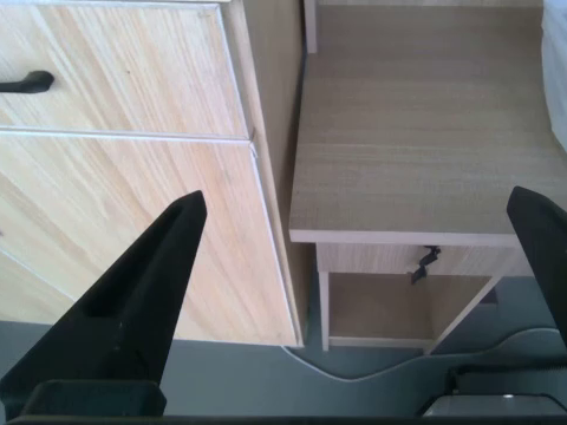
Question: In this picture, how far from the camera is pixel (233, 182)? Measure in cm.
Answer: 42.5 cm.

Question: Let me know the depth of pixel (484, 374). Measure in cm.
Answer: 97.4 cm.

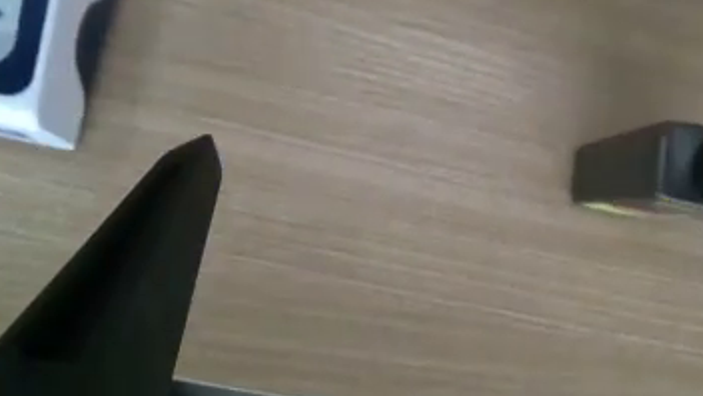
Question: In this picture, how far from the camera is pixel (620, 379)? Measure in cm.
Answer: 34.6 cm.

Question: Let me know the depth of pixel (30, 265). Measure in cm.
Answer: 33.5 cm.

